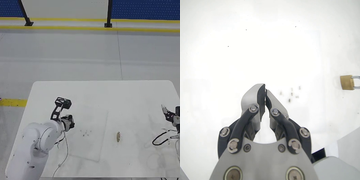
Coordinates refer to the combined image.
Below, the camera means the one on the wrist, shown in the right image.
[request] Find the distance between the lock at column 346, row 83 and the camera. (Unit: cm)
[reply] Roughly 24.1 cm
[request] Estimate how far from the lens pixel column 286, row 134 is. (Unit: cm)
[reply] Roughly 6.7 cm
[request] Tell me the distance from the camera to pixel column 277, row 94. (Unit: cm)
[reply] Roughly 22.4 cm
[request] How far into the scene is pixel column 328, row 91, counting from the camera? (Unit: cm)
[reply] Roughly 25.1 cm
[request] Could you estimate how far pixel column 197, row 37 is from the camera? (Unit: cm)
[reply] Roughly 18.6 cm
